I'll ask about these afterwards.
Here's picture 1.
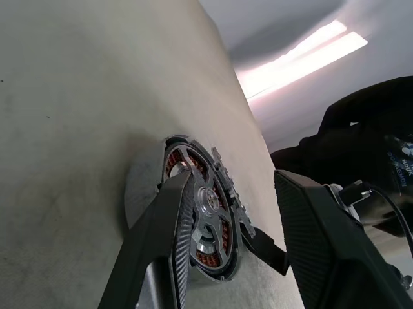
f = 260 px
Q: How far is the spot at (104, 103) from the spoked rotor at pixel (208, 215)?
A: Around 102mm, point to point.
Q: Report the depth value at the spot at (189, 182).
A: Its depth is about 106mm.
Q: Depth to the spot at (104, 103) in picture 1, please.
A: I'd estimate 159mm.
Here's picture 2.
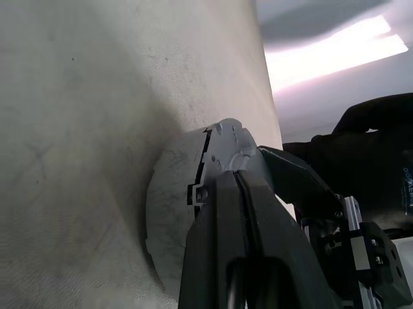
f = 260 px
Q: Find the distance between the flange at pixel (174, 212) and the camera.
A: The flange at pixel (174, 212) sits about 94mm away.
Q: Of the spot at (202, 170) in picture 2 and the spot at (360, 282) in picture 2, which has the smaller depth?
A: The spot at (202, 170) in picture 2, it seems.
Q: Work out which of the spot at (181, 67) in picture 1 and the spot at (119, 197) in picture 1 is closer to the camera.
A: That's the spot at (119, 197) in picture 1.
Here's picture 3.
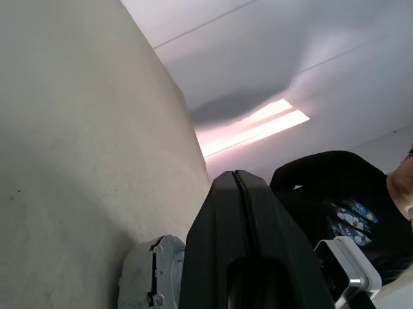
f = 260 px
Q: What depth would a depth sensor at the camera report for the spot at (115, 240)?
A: Roughly 188mm from the viewpoint.
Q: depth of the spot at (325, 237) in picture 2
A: I'd estimate 161mm.
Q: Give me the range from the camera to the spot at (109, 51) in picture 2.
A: Estimated at 114mm.
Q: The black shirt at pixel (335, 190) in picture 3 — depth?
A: 813mm from the camera.
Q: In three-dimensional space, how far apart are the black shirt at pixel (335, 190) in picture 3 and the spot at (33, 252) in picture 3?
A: Approximately 853mm.
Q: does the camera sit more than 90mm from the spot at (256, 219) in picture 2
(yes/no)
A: no
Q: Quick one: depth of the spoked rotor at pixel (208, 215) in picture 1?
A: It's 179mm away.
